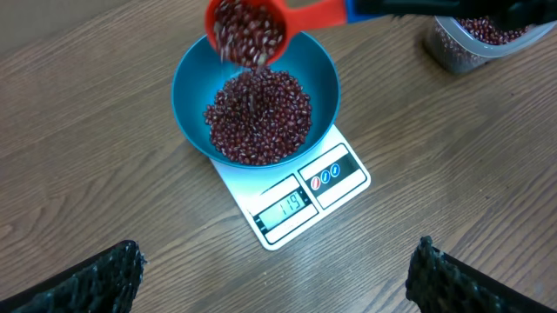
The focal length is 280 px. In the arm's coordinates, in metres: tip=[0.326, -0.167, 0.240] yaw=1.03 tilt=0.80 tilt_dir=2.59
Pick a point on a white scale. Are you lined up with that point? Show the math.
White scale: at (287, 195)
Going straight down, the gripper lands at: (275, 258)
Offset right in the image ≈ 0.012 m
Offset up in the image ≈ 0.070 m
Image right, in the arm's axes = (cos(yaw), sin(yaw)) = (cos(1.03), sin(1.03)) = (0.515, 0.857)
Image up, in the arm's axes = (-sin(yaw), cos(yaw)) = (-0.857, 0.515)
Move = offset right · image right + offset up · image up = 0.012 · (0.515, 0.857) + 0.070 · (-0.857, 0.515) = (-0.054, 0.046) m
Goal = tip + move = (0.326, -0.167) + (-0.054, 0.046) = (0.272, -0.121) m
Distance to move = √((-0.054)² + 0.046²) = 0.071 m
Lined up (within 0.02 m)? 0.071 ≥ 0.02, so no
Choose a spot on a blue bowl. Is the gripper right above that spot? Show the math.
Blue bowl: at (202, 75)
Going straight down, the gripper lands at: (275, 258)
Offset right in the image ≈ -0.087 m
Offset up in the image ≈ 0.195 m
Image right, in the arm's axes = (cos(yaw), sin(yaw)) = (cos(1.03), sin(1.03)) = (0.515, 0.857)
Image up, in the arm's axes = (-sin(yaw), cos(yaw)) = (-0.857, 0.515)
Move = offset right · image right + offset up · image up = -0.087 · (0.515, 0.857) + 0.195 · (-0.857, 0.515) = (-0.212, 0.026) m
Goal = tip + move = (0.326, -0.167) + (-0.212, 0.026) = (0.114, -0.141) m
Distance to move = √((-0.212)² + 0.026²) = 0.214 m
Lined up (within 0.02 m)? 0.214 ≥ 0.02, so no
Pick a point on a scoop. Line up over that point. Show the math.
Scoop: at (329, 13)
Going straight down, the gripper lands at: (275, 258)
Offset right in the image ≈ 0.035 m
Offset up in the image ≈ 0.162 m
Image right, in the arm's axes = (cos(yaw), sin(yaw)) = (cos(1.03), sin(1.03)) = (0.515, 0.857)
Image up, in the arm's axes = (-sin(yaw), cos(yaw)) = (-0.857, 0.515)
Move = offset right · image right + offset up · image up = 0.035 · (0.515, 0.857) + 0.162 · (-0.857, 0.515) = (-0.121, 0.113) m
Goal = tip + move = (0.326, -0.167) + (-0.121, 0.113) = (0.205, -0.054) m
Distance to move = √((-0.121)² + 0.113²) = 0.166 m
Lined up to begin with (within 0.02 m)? 0.166 ≥ 0.02, so no
